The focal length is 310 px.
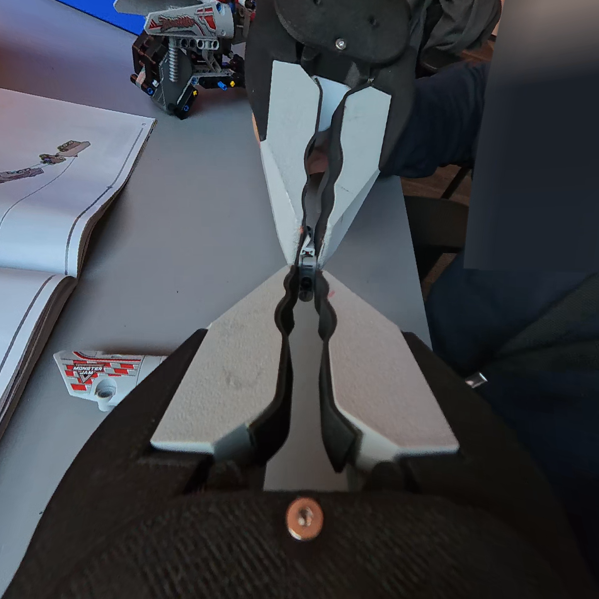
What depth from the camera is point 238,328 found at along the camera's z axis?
0.318 ft

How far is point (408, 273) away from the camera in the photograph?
251mm

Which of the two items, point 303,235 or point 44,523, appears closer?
point 44,523

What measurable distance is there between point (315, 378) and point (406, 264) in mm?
133

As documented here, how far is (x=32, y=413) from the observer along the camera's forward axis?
0.14 m

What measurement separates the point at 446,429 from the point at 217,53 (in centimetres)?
38.7

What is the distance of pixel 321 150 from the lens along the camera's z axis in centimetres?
21.3

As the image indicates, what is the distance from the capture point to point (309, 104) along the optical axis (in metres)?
0.16

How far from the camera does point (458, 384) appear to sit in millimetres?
77

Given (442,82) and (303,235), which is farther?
(442,82)

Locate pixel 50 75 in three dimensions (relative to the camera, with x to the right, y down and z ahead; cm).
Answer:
(-23.5, -21.2, 30.2)

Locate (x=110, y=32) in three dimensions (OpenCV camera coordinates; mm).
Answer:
(-225, -318, 380)

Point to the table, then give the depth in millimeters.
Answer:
(186, 211), 238 millimeters

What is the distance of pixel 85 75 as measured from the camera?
314 millimetres

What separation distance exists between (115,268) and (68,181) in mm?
84

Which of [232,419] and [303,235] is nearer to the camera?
[232,419]

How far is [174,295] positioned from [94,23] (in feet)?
1.37

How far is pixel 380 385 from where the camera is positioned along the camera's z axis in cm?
7.7

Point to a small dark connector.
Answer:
[306, 281]
